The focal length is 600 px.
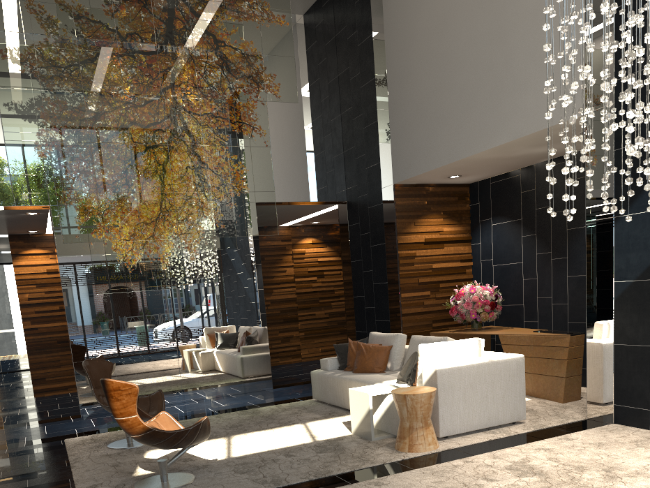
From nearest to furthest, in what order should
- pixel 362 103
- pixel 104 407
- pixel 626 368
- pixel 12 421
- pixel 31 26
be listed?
pixel 626 368
pixel 104 407
pixel 31 26
pixel 12 421
pixel 362 103

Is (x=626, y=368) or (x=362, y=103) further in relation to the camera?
(x=362, y=103)

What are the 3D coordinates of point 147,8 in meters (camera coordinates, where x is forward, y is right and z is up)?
(7.98, -2.10, 2.70)

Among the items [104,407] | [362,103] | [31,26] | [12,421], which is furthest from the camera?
[362,103]

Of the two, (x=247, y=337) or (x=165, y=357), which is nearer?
(x=165, y=357)

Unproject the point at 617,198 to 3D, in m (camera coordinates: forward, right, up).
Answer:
(5.51, 2.54, 0.37)

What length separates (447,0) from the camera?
25.2 ft

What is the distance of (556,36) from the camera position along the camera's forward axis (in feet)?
20.4

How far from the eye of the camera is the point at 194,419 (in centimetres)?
705

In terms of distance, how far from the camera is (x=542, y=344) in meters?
6.83

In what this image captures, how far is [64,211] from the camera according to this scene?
7.26 meters

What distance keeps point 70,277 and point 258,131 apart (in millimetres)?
3123

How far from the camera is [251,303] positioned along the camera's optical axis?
9079 millimetres

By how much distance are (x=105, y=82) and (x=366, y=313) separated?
4698mm

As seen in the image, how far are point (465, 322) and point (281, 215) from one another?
4.20 m

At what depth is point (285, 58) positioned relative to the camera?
8.71 meters

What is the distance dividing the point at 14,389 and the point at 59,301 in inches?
101

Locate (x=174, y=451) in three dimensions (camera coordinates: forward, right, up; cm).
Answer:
(555, -147, -197)

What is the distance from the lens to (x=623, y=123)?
4526 millimetres

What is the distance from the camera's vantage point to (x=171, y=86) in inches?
315

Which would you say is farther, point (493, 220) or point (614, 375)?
point (493, 220)

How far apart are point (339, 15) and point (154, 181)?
13.4ft

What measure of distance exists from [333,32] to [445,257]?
3839mm
